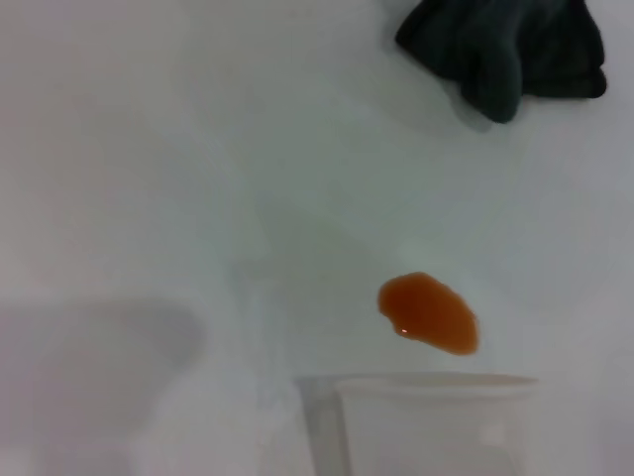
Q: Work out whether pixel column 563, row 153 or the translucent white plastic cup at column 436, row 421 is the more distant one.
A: Pixel column 563, row 153 sits farther back.
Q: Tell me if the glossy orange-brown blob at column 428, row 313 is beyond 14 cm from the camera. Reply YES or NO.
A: YES
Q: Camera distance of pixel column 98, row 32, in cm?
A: Somewhere near 27.6 cm.
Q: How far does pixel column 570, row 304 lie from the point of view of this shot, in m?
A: Around 0.286 m.
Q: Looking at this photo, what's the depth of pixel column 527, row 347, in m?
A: Estimated at 0.274 m.
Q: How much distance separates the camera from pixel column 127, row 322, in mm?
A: It's 241 mm away.
